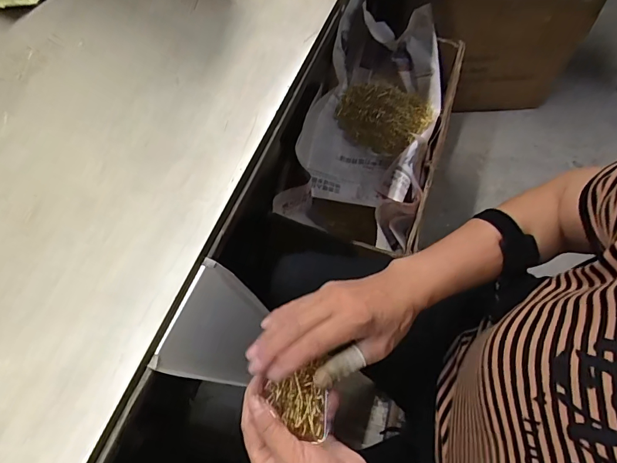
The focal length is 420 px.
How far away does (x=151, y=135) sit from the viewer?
0.50 m

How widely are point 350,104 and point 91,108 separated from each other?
0.66 m

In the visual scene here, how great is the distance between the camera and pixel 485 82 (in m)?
1.38

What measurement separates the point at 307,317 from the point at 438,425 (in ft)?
0.66

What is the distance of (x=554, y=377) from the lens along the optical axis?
26.7 cm

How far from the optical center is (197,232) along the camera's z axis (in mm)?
438

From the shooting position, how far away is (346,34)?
1.03 m

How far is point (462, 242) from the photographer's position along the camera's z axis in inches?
16.26

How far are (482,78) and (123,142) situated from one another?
1.24m

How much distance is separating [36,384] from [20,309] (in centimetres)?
7.6

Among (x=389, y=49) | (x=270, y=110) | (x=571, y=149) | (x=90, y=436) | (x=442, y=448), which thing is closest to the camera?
(x=90, y=436)

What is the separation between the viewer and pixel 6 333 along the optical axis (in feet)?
1.29

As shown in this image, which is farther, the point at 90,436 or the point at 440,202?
the point at 440,202

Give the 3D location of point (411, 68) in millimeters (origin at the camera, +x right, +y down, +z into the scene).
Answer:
(261, -416, 1058)

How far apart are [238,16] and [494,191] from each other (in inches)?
41.05

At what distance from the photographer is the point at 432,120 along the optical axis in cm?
101.0

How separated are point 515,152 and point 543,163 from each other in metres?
0.10

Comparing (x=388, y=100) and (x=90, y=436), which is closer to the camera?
(x=90, y=436)

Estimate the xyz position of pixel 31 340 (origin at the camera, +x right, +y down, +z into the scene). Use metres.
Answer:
(-0.261, 0.103, 0.390)

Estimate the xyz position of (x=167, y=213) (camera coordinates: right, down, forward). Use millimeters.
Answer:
(-154, -19, 450)

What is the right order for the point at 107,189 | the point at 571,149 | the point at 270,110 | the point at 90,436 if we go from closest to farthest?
the point at 90,436 < the point at 107,189 < the point at 270,110 < the point at 571,149

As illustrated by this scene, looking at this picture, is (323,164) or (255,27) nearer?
(255,27)

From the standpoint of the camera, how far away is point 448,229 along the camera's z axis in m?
1.25
